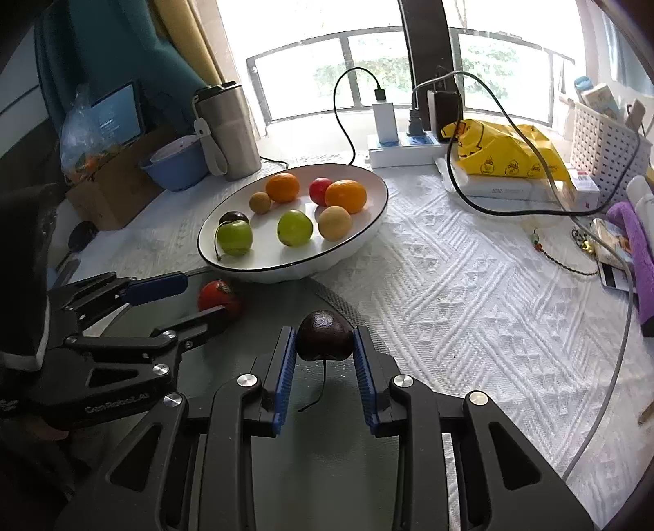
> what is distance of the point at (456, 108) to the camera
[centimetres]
That's 23.1 centimetres.
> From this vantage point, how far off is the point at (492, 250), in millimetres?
Roughly 165 millimetres from the viewpoint.
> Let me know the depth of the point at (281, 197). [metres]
Looks like 0.263 metres.
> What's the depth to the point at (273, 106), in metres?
1.701 metres from the camera.
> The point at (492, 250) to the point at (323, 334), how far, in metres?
About 0.150 metres.
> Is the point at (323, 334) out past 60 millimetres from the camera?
yes
